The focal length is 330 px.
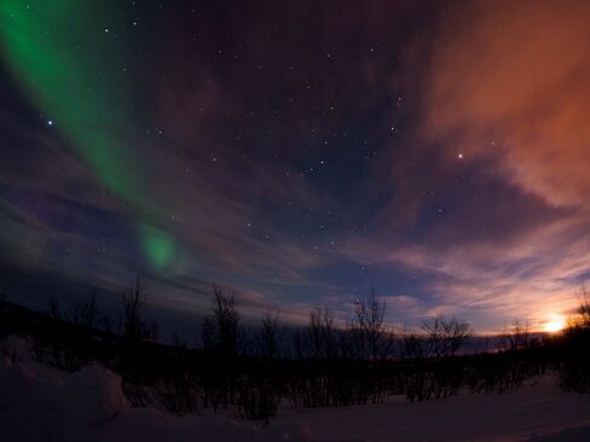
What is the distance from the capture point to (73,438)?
4585mm

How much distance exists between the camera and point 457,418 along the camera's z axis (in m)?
8.82

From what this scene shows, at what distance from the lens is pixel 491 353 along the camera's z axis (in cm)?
2843

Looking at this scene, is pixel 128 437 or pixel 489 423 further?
pixel 489 423

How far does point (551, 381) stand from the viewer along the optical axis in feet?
59.1

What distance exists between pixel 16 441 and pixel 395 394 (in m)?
21.7

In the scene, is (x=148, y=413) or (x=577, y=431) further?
(x=148, y=413)

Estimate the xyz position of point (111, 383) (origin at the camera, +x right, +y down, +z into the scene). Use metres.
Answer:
(-2.57, 2.38, 5.20)

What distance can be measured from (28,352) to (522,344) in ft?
141

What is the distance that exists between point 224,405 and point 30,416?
11040mm

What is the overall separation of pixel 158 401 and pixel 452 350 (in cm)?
1870

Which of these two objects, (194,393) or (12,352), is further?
(12,352)

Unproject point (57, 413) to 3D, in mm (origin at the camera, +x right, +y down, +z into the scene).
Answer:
(-3034, 2554, 4808)

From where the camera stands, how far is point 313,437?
4692 mm

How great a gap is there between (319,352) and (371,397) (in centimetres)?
657

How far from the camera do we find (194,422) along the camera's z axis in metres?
5.38

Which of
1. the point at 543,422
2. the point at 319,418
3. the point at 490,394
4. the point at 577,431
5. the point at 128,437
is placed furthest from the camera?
the point at 490,394

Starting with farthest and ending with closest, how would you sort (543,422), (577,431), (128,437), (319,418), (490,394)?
(490,394), (319,418), (543,422), (128,437), (577,431)

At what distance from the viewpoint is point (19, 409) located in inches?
187

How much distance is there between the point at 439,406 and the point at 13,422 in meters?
11.9

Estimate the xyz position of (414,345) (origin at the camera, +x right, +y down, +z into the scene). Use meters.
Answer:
(9.72, 10.09, 25.53)

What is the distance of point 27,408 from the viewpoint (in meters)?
4.79

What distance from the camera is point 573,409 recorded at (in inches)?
319
